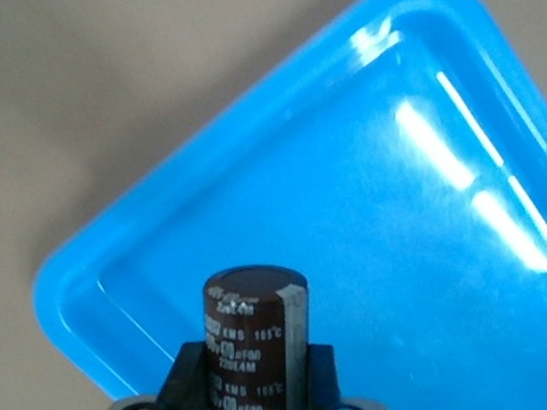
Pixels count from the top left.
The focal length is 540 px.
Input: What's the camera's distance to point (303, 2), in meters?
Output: Approx. 0.253 m.
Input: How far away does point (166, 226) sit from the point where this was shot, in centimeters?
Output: Approx. 28.4 cm.
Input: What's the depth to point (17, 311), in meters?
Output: Approx. 0.302 m.
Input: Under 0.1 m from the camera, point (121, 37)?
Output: No.
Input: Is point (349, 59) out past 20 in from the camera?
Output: No.
